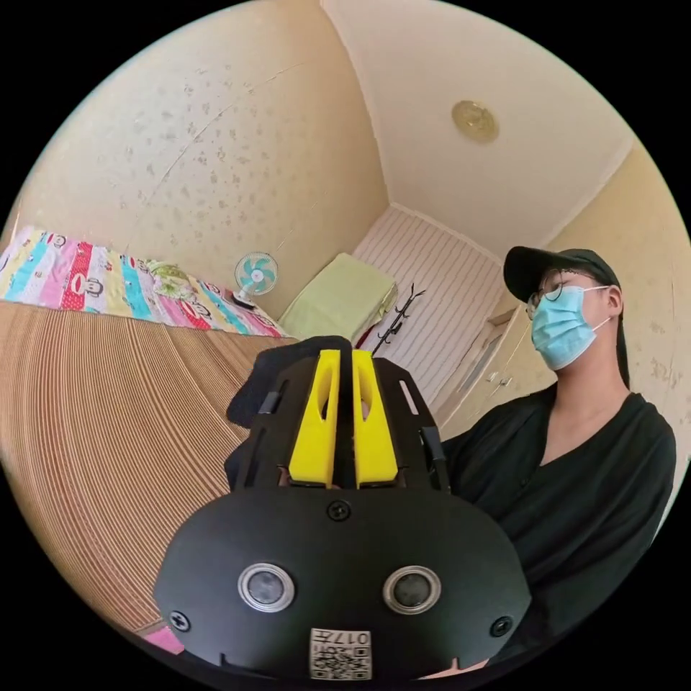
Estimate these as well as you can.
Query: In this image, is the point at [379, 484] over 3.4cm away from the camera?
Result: Yes
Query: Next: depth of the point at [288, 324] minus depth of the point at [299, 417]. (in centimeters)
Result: 205.8
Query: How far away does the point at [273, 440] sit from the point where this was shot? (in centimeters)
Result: 6.9
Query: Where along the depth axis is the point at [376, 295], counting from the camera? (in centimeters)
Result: 209.9
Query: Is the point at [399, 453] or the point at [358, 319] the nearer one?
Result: point at [399, 453]
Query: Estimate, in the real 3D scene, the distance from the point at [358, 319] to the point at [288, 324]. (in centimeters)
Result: 74.9
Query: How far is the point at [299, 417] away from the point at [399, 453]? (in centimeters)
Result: 4.1
